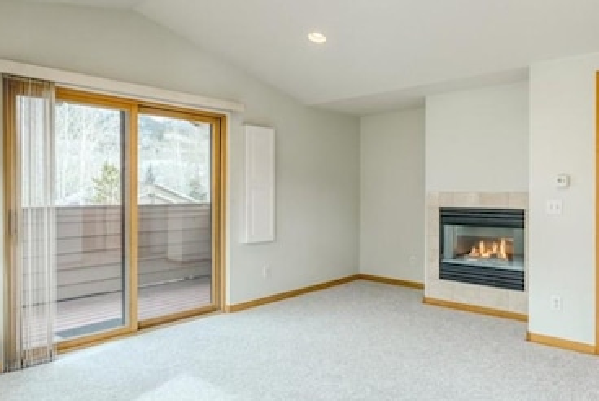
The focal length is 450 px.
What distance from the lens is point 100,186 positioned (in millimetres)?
4101

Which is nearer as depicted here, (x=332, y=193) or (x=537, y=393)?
(x=537, y=393)

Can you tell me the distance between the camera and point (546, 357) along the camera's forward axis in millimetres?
3285

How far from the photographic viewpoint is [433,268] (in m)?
4.96

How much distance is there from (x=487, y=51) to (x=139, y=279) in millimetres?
3683

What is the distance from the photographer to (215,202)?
4.89 m

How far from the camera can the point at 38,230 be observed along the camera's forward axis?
3.65 meters

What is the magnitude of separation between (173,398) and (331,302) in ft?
8.31

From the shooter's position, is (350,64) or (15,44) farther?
(350,64)

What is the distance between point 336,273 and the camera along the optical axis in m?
6.06

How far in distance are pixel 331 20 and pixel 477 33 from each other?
3.89ft

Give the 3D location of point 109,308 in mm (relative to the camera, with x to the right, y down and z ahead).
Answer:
(-1636, 951, 4259)

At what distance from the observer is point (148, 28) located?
4281 millimetres

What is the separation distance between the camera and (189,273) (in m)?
4.76

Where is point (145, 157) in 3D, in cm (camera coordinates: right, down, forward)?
(-138, -40, 438)

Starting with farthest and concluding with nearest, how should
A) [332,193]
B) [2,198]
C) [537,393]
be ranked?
[332,193] > [2,198] > [537,393]

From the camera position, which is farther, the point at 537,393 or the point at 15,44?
the point at 15,44

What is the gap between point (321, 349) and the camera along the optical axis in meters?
3.64

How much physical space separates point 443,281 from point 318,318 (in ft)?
4.82

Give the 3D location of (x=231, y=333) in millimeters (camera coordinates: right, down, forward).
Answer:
(-571, 1178, 4170)

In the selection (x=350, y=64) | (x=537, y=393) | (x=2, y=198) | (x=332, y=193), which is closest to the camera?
(x=537, y=393)

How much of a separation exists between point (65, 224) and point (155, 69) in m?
1.55

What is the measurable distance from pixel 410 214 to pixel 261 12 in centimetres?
324
